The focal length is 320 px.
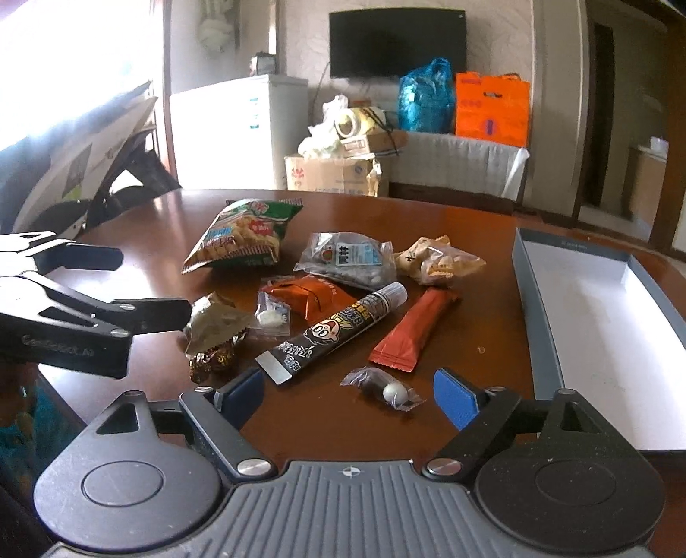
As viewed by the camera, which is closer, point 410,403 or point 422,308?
point 410,403

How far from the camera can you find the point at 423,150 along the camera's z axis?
165.1cm

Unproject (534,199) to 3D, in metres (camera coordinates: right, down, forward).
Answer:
(1.299, -0.559, 1.868)

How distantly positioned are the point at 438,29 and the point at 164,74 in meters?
1.906

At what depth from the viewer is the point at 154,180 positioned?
45.34 inches

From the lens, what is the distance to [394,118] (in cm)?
179.6

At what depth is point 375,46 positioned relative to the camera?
68.17 inches

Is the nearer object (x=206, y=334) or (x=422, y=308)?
(x=206, y=334)

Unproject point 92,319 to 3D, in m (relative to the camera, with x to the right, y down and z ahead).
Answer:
(-0.105, 0.015, 0.103)

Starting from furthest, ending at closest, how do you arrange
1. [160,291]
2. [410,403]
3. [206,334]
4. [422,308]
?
[160,291]
[422,308]
[206,334]
[410,403]

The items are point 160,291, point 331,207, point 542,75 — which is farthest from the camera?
point 542,75

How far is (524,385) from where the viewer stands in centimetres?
18.7

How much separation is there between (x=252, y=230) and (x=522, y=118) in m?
1.656

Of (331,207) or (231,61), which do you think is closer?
(331,207)

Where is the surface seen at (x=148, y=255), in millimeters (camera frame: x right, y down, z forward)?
(-278, -37, 399)

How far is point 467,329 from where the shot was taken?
0.246m

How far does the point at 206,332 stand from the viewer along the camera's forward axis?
214 mm

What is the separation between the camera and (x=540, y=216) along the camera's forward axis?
6.091ft

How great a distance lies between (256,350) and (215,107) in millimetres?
2030

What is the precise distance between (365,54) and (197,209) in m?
1.881

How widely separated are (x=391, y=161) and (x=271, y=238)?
5.036 ft

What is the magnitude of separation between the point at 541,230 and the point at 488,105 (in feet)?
4.413

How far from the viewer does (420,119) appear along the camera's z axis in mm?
1636
